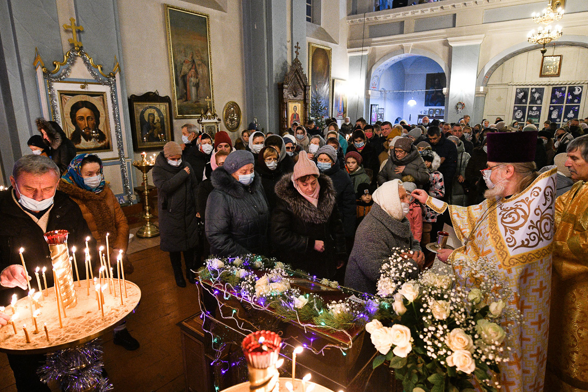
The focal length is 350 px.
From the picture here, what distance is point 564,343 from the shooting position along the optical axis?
2352 mm

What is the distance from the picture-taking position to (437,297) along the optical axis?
1.42m

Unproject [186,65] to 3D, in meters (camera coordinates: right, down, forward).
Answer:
(-2.76, -3.39, 9.14)

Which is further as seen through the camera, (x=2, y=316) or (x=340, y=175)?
(x=340, y=175)

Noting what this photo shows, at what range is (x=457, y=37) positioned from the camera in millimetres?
12980

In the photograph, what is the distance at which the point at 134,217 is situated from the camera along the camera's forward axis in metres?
7.30

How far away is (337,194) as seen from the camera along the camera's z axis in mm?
3984

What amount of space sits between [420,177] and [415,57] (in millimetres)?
17563

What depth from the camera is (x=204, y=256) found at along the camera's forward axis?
5.01 meters

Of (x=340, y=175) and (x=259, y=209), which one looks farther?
(x=340, y=175)

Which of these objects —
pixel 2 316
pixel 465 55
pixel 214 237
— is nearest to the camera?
pixel 2 316

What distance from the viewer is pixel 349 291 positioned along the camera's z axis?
2083 millimetres

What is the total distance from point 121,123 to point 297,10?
680 centimetres

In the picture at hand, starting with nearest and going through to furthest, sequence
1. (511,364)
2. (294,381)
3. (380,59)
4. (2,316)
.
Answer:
(294,381), (2,316), (511,364), (380,59)

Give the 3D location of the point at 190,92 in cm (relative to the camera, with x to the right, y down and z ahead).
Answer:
(-273, -273, 932)

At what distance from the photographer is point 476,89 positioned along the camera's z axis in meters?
13.0

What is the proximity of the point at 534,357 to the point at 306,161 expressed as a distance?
197cm

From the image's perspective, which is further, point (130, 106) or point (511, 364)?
point (130, 106)

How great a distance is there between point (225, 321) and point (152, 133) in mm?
7380

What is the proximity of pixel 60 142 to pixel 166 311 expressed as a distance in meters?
3.37

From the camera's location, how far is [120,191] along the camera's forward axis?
25.3ft

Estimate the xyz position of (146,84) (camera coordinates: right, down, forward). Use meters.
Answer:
(-3.48, -2.63, 8.39)

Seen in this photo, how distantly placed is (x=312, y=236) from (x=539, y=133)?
24.6 feet
